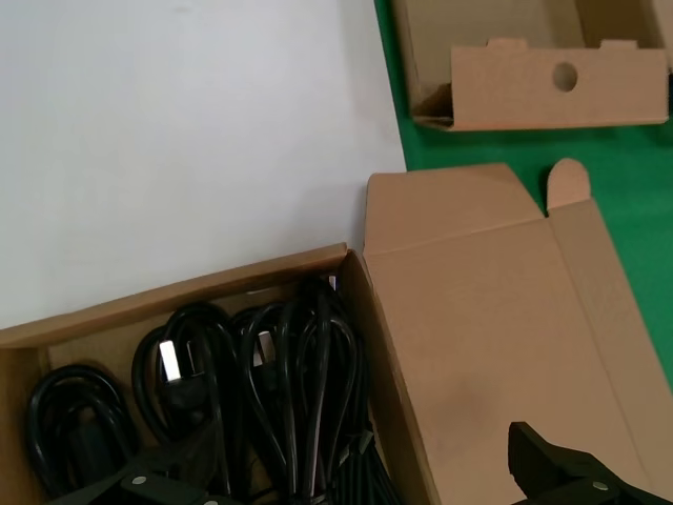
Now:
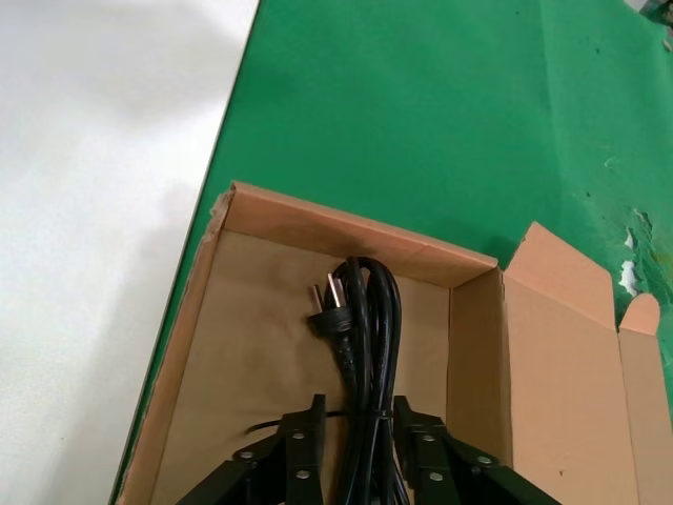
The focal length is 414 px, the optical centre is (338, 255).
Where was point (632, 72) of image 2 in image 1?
out of view
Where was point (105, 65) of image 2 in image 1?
out of view
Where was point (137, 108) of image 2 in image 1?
out of view
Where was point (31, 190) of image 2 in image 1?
out of view
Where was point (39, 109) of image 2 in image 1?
out of view
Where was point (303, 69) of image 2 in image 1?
out of view
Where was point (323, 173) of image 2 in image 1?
out of view
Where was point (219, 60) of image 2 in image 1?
out of view
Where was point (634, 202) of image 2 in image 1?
out of view
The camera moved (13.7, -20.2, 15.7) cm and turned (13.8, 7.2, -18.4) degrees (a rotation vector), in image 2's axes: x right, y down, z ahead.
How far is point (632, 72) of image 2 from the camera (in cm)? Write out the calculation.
In image 1: out of view, so can't triangulate
Estimated depth ~ 51.0 cm
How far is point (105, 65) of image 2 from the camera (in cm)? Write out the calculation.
In image 1: out of view, so can't triangulate
Estimated depth ~ 25.9 cm
